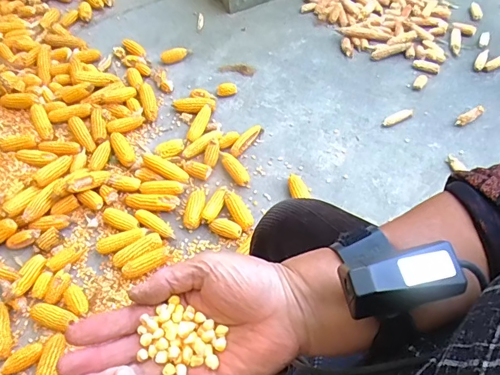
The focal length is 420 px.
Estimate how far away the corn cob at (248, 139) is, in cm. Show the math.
Edges: (231, 154), (260, 125)
Physical size ≈ 12.1 cm
Size in pixels = √((260 − 231)² + (154 − 125)²) = 41 px
Depth = focal length × physical size ÷ size in pixels = 420 × 12.1 ÷ 41 = 124.0 cm
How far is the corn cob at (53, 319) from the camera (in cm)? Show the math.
Edges: (30, 308), (70, 324)
Physical size ≈ 10.0 cm
Size in pixels = √((70 − 30)² + (324 − 308)²) = 43 px
Depth = focal length × physical size ÷ size in pixels = 420 × 10.0 ÷ 43 = 97.7 cm
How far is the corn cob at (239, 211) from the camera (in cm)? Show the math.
Edges: (226, 193), (251, 228)
Physical size ≈ 11.4 cm
Size in pixels = √((251 − 226)² + (228 − 193)²) = 43 px
Depth = focal length × physical size ÷ size in pixels = 420 × 11.4 ÷ 43 = 111.3 cm
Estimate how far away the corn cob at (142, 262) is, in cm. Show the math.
Edges: (122, 275), (168, 252)
Physical size ≈ 12.7 cm
Size in pixels = √((168 − 122)² + (275 − 252)²) = 51 px
Depth = focal length × physical size ÷ size in pixels = 420 × 12.7 ÷ 51 = 104.6 cm
